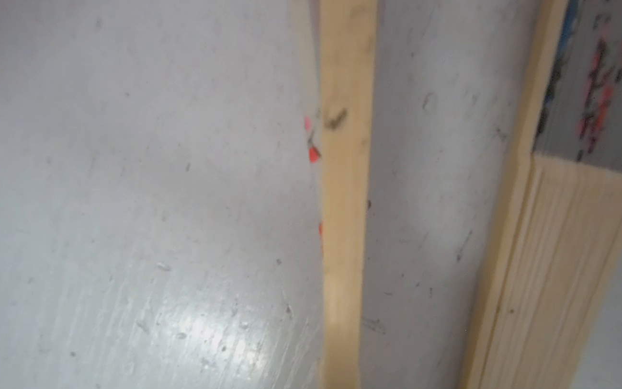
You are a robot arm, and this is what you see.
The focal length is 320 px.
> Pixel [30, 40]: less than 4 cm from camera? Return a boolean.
False
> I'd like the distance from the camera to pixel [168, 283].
9 cm.
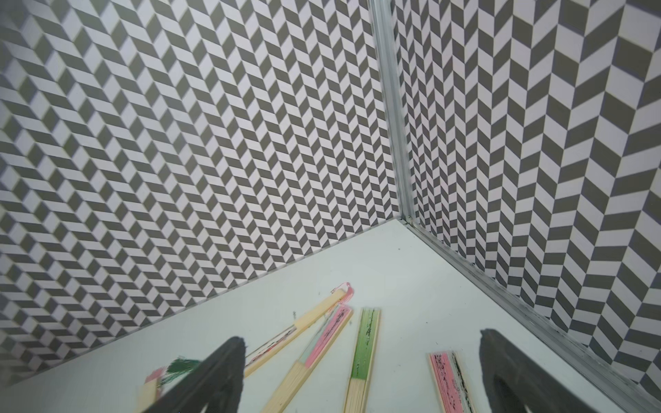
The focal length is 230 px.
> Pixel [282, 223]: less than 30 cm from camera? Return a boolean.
False
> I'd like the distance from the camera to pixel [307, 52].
45 cm.
